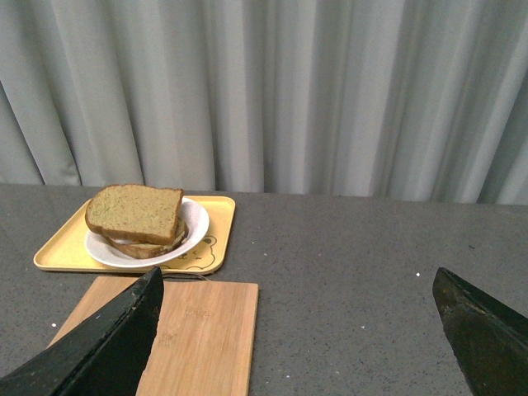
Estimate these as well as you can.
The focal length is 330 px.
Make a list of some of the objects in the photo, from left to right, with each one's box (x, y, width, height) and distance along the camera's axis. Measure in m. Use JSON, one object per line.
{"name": "gray curtain", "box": [0, 0, 528, 204], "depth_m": 0.630}
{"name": "yellow tray", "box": [34, 196, 201, 79], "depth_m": 0.548}
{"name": "wooden cutting board", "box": [51, 276, 207, 120], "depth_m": 0.375}
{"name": "sandwich", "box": [85, 184, 104, 75], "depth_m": 0.497}

